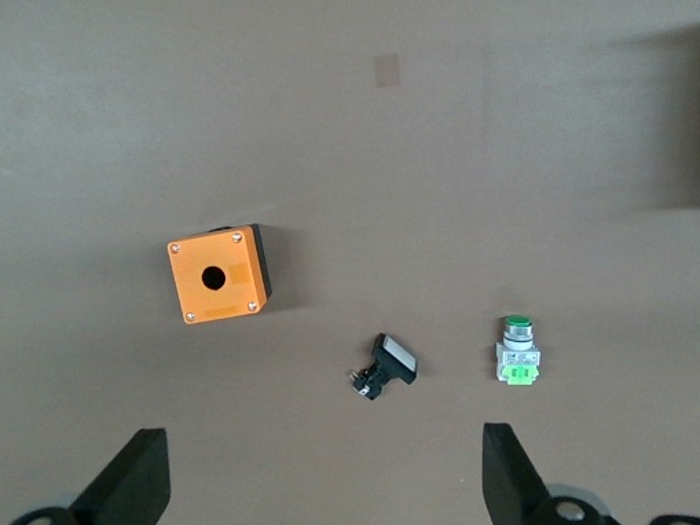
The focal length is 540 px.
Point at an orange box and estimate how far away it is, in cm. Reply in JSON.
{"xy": [219, 265], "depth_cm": 48.0}
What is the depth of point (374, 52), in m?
0.512
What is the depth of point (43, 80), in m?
0.521
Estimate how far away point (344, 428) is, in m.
0.568
